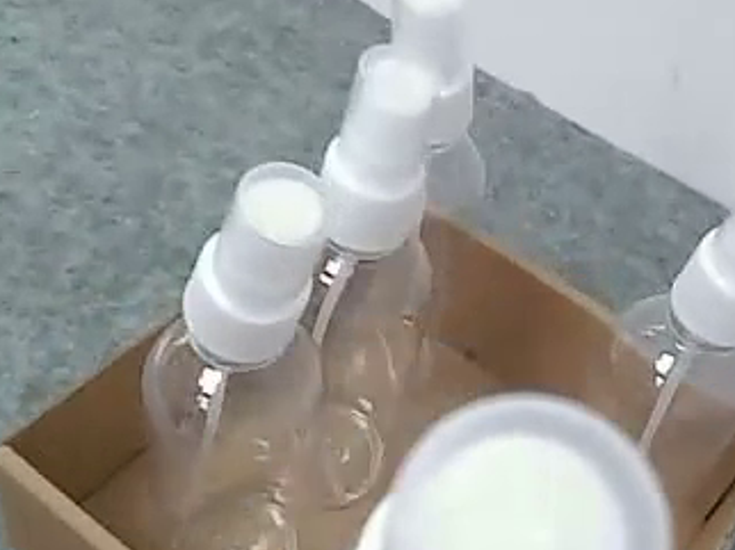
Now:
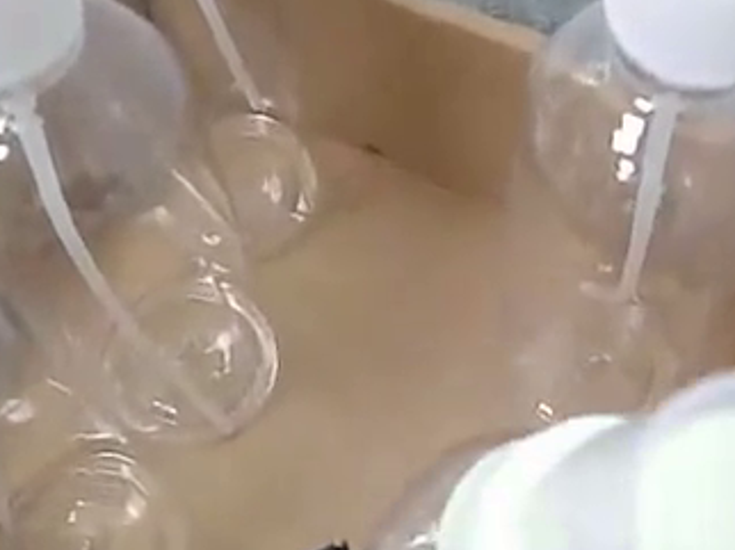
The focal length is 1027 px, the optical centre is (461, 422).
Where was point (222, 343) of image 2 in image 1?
[346, 447]
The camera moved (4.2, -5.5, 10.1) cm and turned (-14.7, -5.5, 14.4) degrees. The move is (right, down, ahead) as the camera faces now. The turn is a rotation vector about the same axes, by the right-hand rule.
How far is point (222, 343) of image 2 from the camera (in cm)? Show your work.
Match in image 1: (346, 447)
Lens distortion: small
Corrected for the turn = (346, 447) rotated by (14.7, 5.5, -14.4) degrees = (419, 199)
Shift in x = 419 - 222 = 197 px
Pixels from centre = 419 - 461 = -42 px
Depth = (focal length · move right - pixels from centre · move ahead) / shift = (1027 · 4.2 - (-42) · 10.1) / 197 = (4313.4 - (-424.2)) / 197 = 4737.6 / 197 = 24.0 cm
